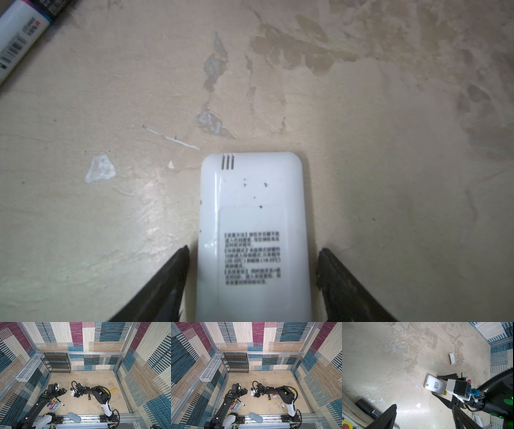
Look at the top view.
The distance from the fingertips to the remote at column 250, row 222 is 2.2 centimeters.
